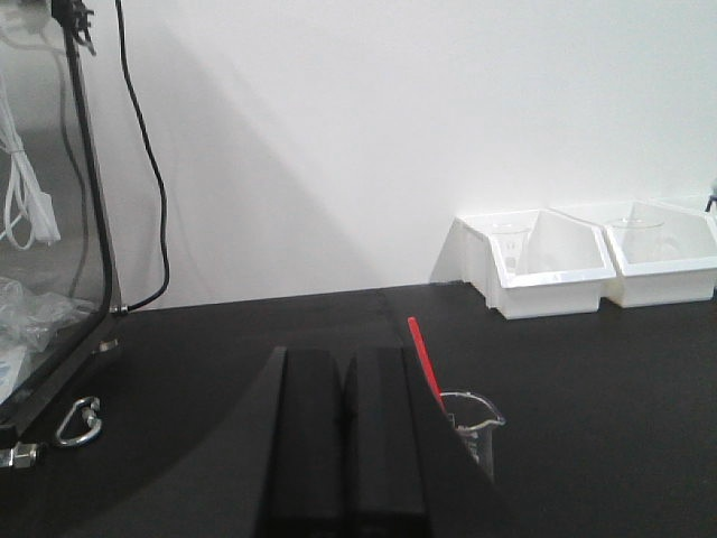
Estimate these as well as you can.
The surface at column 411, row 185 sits 0.93 metres from the camera.
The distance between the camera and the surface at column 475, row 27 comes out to 0.89 metres.
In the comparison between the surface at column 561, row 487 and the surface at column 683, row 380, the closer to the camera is the surface at column 561, row 487.
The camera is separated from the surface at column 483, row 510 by 0.07 metres.
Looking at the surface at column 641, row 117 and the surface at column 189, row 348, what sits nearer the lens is the surface at column 189, row 348.
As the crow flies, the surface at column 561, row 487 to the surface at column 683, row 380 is 0.23 metres.
